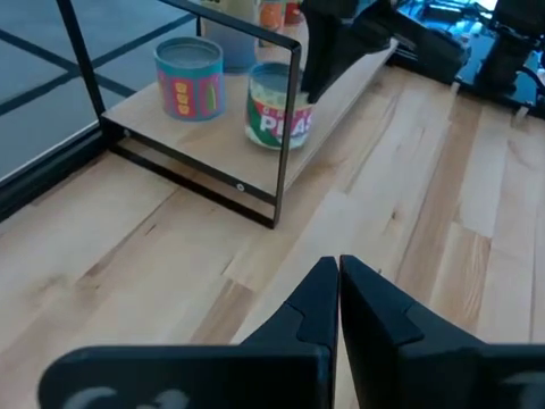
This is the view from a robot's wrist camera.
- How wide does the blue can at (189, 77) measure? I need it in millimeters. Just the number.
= 60
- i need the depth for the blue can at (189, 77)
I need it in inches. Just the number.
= 13.2
